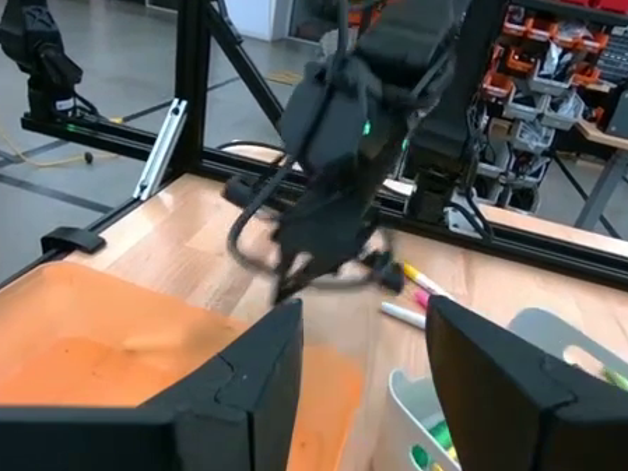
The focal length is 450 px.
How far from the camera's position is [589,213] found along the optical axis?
94.42 inches

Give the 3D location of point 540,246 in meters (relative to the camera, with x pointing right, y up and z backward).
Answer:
(0.322, -0.016, -0.638)

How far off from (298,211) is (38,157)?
8.617 ft

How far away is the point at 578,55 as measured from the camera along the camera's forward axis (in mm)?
1841

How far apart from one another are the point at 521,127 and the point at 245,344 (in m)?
2.180

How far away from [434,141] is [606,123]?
1.813 meters

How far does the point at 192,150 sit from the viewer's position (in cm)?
65.6

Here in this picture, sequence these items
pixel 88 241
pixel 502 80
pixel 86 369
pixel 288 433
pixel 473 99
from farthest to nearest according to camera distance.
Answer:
pixel 502 80 > pixel 473 99 > pixel 88 241 > pixel 86 369 > pixel 288 433

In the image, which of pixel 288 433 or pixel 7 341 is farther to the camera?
pixel 7 341

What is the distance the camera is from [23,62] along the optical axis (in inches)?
25.40

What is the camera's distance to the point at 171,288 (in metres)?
0.444

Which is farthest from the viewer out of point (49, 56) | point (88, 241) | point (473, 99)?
point (49, 56)

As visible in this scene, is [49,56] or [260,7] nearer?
[49,56]

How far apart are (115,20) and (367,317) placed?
593.8 cm

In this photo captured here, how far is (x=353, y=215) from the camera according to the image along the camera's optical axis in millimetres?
357

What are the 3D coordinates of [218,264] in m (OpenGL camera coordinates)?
(-0.103, -0.032, -0.492)

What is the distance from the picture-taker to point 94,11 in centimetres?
524.6

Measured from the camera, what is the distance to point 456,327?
86mm

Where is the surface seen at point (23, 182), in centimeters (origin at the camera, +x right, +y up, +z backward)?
(-142.8, 26.1, -221.0)

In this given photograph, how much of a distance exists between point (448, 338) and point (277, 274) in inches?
13.45

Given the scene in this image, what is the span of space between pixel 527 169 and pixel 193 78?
1850mm

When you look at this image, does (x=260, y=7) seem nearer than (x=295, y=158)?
No

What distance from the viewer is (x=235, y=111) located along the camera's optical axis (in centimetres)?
333.6
